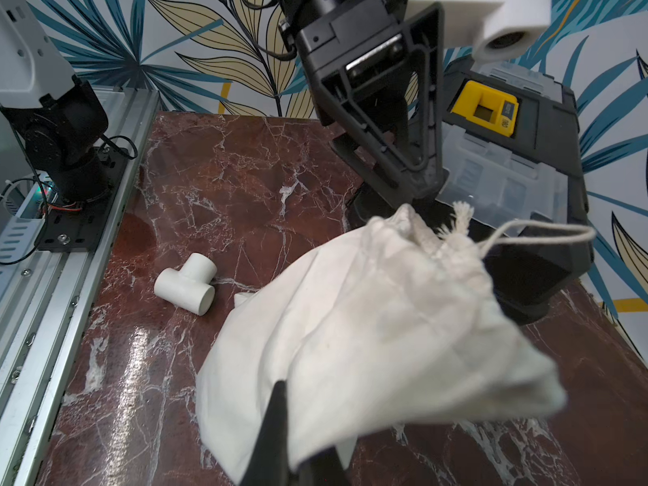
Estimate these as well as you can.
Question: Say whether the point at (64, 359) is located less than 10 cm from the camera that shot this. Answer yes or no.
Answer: No

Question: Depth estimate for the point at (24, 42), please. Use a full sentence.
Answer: The depth at the point at (24, 42) is 22.3 cm.

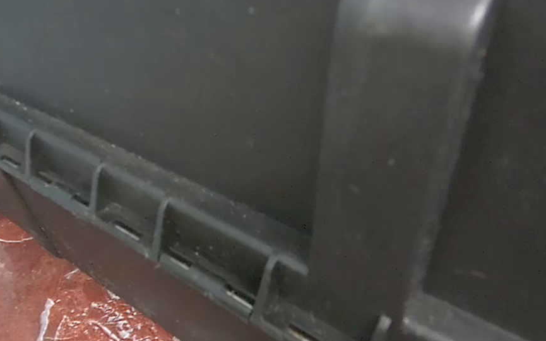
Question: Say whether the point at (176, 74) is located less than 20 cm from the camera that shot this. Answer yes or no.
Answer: Yes

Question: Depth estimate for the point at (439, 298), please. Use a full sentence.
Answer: The depth at the point at (439, 298) is 8.3 cm.

